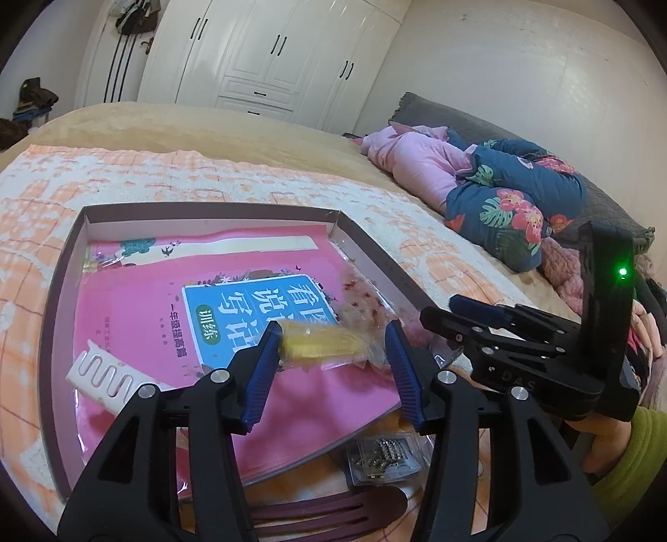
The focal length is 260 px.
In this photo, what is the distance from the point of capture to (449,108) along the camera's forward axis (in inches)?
62.60

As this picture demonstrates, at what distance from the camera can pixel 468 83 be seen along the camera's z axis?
4.924 feet

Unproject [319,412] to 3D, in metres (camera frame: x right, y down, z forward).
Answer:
(-0.009, 0.095, 0.146)

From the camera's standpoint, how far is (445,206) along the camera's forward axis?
732 mm

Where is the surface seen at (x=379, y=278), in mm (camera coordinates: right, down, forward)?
(51, 15, 285)

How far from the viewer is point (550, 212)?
605mm

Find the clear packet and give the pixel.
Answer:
[334,342]

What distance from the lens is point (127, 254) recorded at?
174mm

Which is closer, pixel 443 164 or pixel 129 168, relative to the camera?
pixel 129 168

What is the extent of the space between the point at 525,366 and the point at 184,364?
19.5cm

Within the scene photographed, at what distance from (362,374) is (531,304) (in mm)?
499

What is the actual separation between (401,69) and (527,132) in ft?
5.10

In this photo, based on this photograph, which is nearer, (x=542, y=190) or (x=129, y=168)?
(x=129, y=168)

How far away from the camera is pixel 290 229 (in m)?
0.30

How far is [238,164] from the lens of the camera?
16.93 inches

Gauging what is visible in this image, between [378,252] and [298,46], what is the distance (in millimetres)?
2627

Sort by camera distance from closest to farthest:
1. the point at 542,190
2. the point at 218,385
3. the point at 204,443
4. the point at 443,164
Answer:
the point at 204,443
the point at 218,385
the point at 542,190
the point at 443,164

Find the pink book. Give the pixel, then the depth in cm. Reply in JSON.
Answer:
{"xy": [175, 334], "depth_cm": 14.6}

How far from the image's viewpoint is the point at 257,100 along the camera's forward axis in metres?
2.04
